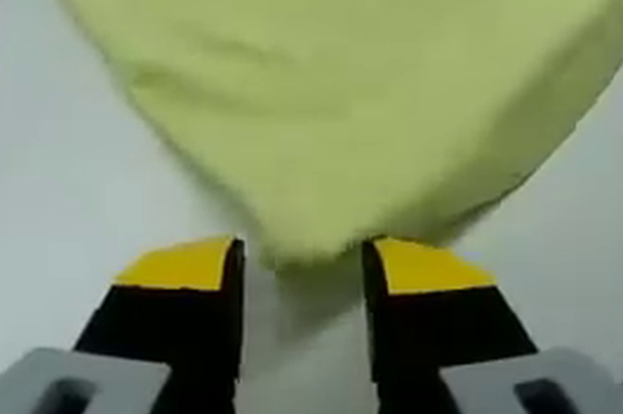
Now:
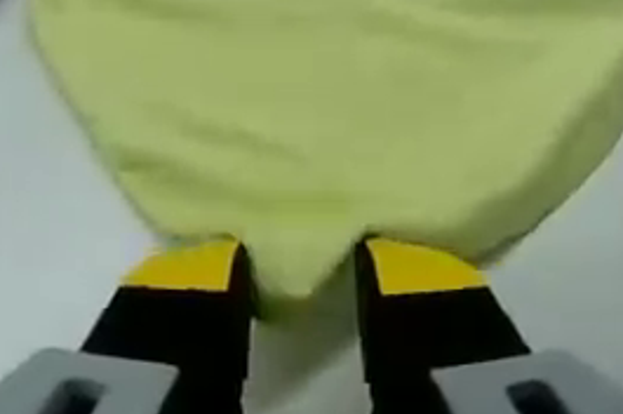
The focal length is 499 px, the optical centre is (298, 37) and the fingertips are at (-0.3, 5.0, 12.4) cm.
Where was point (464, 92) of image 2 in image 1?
[465, 13]
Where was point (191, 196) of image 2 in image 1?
[199, 105]
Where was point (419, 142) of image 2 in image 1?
[423, 62]
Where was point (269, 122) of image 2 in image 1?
[276, 37]
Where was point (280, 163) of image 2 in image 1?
[287, 74]
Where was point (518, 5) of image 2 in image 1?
out of view
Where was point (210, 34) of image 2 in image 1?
out of view
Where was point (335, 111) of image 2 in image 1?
[341, 27]
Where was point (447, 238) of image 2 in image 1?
[452, 174]
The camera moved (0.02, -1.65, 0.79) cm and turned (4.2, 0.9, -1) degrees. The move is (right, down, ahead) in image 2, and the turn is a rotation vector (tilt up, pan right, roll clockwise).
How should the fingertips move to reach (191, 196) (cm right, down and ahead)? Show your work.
Match in image 1: (199, 105)
Lens distortion: too large to triangulate
Depth ≈ 14.5 cm
Right of the camera ≈ -3.3 cm
Down from the camera ≈ 4.9 cm
From the fingertips = (right, down, depth) - fingertips = (-3.3, 4.9, 14.5) - (-0.3, 5.0, 12.4) = (-3.0, -0.1, 2.1) cm
Would the fingertips close on that exact spot? no
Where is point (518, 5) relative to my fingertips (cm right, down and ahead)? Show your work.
Match in image 1: out of view, so can't triangulate
Depth ≈ 22.4 cm
Right of the camera ≈ 10.6 cm
Down from the camera ≈ -1.5 cm
From the fingertips = (right, down, depth) - fingertips = (10.6, -1.5, 22.4) - (-0.3, 5.0, 12.4) = (10.9, -6.5, 10.0) cm
Would the fingertips close on that exact spot? no
